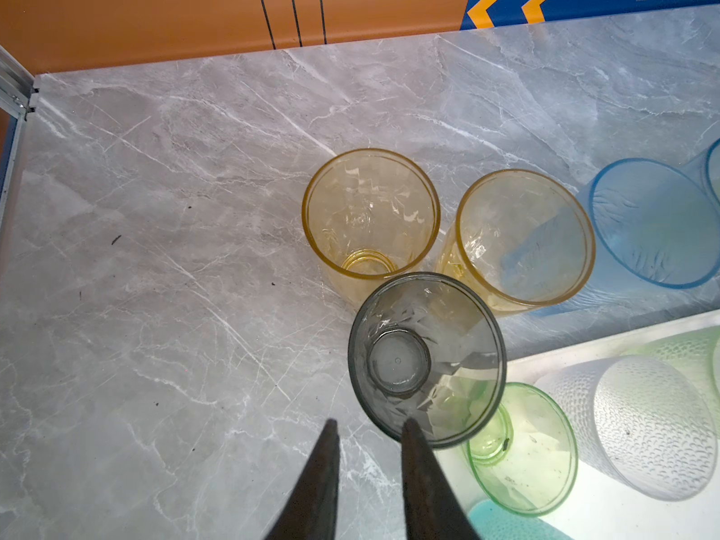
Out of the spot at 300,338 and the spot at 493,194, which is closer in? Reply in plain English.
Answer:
In the comparison between the spot at 300,338 and the spot at 493,194, the closer to the camera is the spot at 493,194.
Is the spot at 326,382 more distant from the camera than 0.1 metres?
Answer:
Yes
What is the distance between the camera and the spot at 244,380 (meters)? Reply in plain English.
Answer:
In this image, the depth of the spot at 244,380 is roughly 0.288 metres.
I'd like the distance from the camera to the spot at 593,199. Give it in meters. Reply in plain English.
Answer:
The spot at 593,199 appears at a camera distance of 0.191 metres.
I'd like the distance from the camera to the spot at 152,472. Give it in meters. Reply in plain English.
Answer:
From the lens, the spot at 152,472 is about 0.268 metres away.
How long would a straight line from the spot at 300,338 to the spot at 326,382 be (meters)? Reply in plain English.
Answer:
The distance of the spot at 300,338 from the spot at 326,382 is about 0.047 metres.
